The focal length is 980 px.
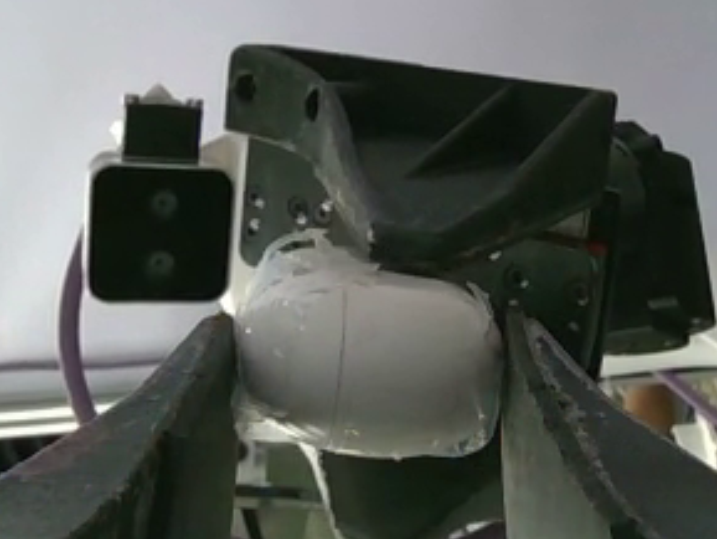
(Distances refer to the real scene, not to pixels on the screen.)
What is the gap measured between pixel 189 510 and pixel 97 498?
2.4 cm

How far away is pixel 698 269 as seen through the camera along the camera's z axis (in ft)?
1.145

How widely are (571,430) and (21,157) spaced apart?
83.4 centimetres

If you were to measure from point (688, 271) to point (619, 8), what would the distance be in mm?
446

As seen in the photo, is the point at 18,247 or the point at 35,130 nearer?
the point at 35,130

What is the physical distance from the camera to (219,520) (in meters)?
0.129

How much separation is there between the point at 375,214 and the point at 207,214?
5.61 inches

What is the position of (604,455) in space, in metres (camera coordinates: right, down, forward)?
(0.025, 0.019, 0.098)

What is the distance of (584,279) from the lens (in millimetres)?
224

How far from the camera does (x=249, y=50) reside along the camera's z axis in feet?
0.808

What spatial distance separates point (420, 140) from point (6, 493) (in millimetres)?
145

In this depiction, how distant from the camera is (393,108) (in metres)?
0.228

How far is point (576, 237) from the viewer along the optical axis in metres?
0.223

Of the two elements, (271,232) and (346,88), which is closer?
(346,88)

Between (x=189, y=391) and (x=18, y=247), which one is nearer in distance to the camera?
(x=189, y=391)

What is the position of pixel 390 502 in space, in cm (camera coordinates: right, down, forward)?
(0.6, 4.1, 17.4)

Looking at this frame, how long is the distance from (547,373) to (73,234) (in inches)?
32.62

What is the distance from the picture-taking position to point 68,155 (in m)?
0.861

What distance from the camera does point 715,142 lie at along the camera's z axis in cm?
77.9

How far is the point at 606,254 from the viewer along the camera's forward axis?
22.6 centimetres

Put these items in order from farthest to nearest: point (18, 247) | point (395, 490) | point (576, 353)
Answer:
1. point (18, 247)
2. point (576, 353)
3. point (395, 490)

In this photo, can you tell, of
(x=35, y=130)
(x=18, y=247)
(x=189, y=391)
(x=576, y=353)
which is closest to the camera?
(x=189, y=391)

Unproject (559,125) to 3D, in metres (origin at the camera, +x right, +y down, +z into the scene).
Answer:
(0.040, -0.029, 0.191)
